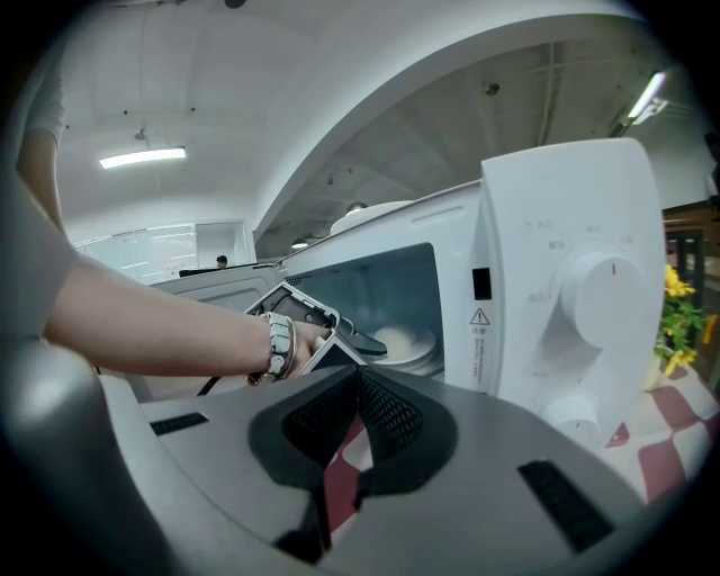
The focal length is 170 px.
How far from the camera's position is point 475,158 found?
9.480 feet

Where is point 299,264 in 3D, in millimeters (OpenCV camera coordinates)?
(-98, -35, 262)

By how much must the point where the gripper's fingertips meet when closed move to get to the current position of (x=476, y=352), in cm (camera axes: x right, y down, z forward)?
(9.7, -0.2, 0.6)

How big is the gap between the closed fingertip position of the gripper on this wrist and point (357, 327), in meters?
0.36

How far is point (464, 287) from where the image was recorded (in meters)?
0.11

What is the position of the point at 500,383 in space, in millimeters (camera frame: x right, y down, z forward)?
(85, 59, 79)

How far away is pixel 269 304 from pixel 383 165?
4046 mm

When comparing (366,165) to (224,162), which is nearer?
(224,162)

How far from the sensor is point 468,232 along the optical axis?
0.340ft

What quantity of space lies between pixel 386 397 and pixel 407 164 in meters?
4.34

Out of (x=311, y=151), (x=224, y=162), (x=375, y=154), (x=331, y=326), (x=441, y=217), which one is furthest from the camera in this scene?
(x=375, y=154)

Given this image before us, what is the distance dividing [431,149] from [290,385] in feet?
13.69

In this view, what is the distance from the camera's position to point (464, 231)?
10.6 cm

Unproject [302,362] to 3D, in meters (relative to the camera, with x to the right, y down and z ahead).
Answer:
(-0.053, 0.068, 0.141)

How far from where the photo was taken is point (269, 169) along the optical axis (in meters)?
2.04

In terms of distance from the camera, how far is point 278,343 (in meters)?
0.14

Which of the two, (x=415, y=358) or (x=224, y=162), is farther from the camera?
(x=224, y=162)

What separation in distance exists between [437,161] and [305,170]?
3210 mm

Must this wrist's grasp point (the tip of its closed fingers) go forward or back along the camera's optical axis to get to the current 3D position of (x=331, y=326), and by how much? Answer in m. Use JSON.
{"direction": "forward", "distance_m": 0.086}

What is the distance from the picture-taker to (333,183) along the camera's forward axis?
351.0cm

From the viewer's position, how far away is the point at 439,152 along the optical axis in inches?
111.59

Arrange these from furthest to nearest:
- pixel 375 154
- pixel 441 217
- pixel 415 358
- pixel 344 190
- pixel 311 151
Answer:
pixel 344 190 → pixel 375 154 → pixel 311 151 → pixel 415 358 → pixel 441 217

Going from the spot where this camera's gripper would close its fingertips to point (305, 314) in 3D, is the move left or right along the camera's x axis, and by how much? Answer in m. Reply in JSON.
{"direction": "left", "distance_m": 0.060}

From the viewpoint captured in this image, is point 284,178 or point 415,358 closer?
point 415,358

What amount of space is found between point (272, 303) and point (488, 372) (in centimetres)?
22.7

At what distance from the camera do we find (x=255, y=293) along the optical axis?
281 millimetres

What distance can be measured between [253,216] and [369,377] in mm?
3714
